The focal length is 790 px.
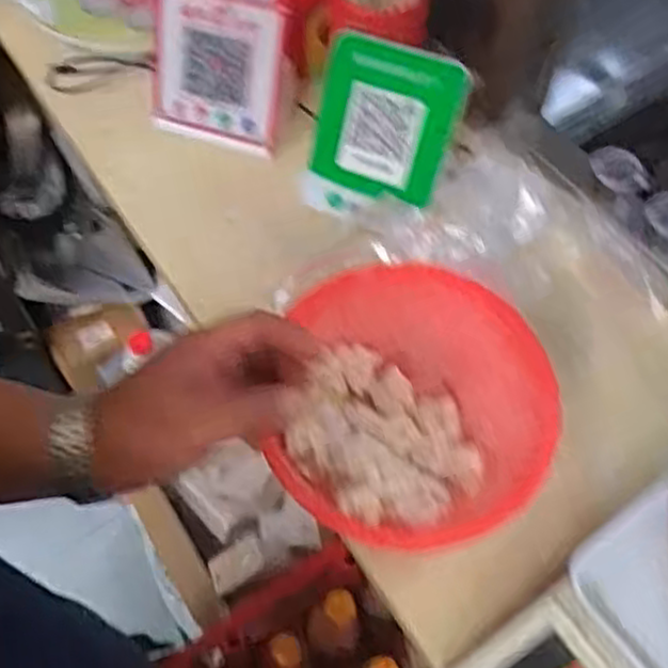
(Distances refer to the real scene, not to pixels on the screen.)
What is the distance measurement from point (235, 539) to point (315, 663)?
0.295 meters

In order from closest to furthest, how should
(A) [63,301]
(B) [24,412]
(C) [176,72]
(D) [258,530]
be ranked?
(B) [24,412], (C) [176,72], (D) [258,530], (A) [63,301]

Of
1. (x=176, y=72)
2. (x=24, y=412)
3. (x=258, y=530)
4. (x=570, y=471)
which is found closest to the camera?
(x=24, y=412)

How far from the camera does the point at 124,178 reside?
0.743m

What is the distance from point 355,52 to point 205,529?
754mm

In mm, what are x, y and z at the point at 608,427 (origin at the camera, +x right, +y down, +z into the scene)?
(210, 70, 628)

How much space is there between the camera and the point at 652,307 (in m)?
0.625

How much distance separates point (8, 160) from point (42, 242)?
0.576 ft

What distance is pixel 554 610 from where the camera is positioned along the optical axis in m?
0.475

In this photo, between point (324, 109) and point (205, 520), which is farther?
point (205, 520)

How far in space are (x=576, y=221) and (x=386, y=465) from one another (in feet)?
0.814

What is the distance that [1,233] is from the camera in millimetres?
1369

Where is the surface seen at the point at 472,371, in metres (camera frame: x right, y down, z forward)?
(0.105, 0.028, 0.617)

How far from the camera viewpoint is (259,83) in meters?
0.690

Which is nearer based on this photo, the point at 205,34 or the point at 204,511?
the point at 205,34

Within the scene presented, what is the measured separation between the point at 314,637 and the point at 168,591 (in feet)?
1.928

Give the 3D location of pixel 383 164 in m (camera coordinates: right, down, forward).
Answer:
(0.042, -0.144, 0.662)

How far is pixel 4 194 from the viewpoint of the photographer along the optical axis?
1304 millimetres

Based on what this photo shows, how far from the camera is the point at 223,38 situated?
0.680 m

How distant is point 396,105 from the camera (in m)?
0.627

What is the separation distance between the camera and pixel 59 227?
1388 millimetres

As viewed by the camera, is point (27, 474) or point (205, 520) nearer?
point (27, 474)

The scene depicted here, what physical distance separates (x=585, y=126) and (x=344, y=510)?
719mm
